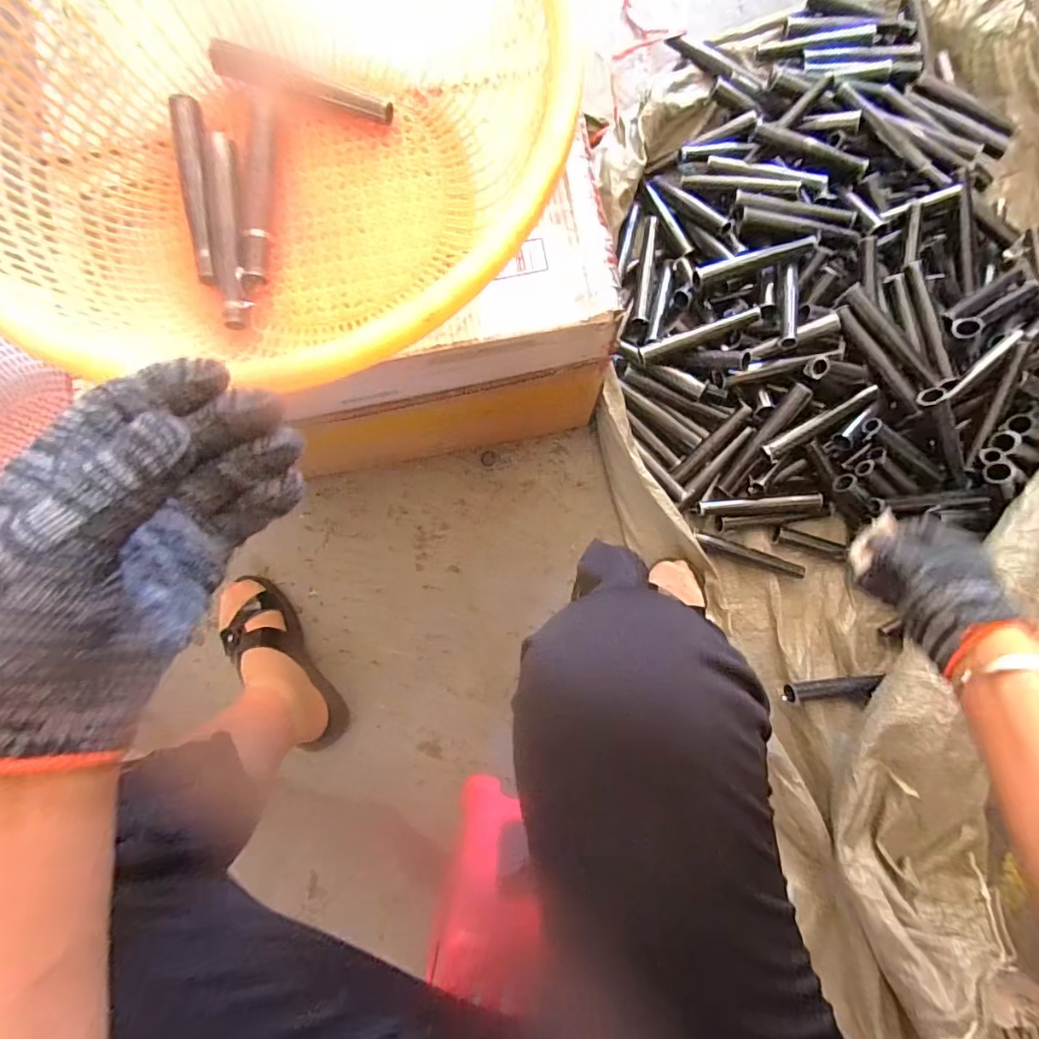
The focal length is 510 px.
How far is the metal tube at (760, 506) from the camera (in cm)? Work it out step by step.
Edges: (697, 510), (824, 502)
Real size: about 16.1 cm
Size in pixels = sqrt((824 - 697)^2 + (510 - 502)^2) = 127 px
Depth = focal length * real size / size in pixels = 510 * 16.1 / 127 = 64.7 cm
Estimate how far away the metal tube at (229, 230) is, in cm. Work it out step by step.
Edges: (212, 131), (238, 330)
Real size: about 15.9 cm
Size in pixels = sqrt((238 - 212)^2 + (330 - 131)^2) = 201 px
Depth = focal length * real size / size in pixels = 510 * 15.9 / 201 = 40.3 cm
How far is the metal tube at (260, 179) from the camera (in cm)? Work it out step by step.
Edges: (260, 92), (254, 288)
Real size: about 15.7 cm
Size in pixels = sqrt((260 - 254)^2 + (288 - 92)^2) = 196 px
Depth = focal length * real size / size in pixels = 510 * 15.7 / 196 = 40.9 cm
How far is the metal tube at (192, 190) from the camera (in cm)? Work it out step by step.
Edges: (182, 94), (209, 285)
Real size: about 15.4 cm
Size in pixels = sqrt((209 - 182)^2 + (285 - 94)^2) = 193 px
Depth = focal length * real size / size in pixels = 510 * 15.4 / 193 = 40.7 cm
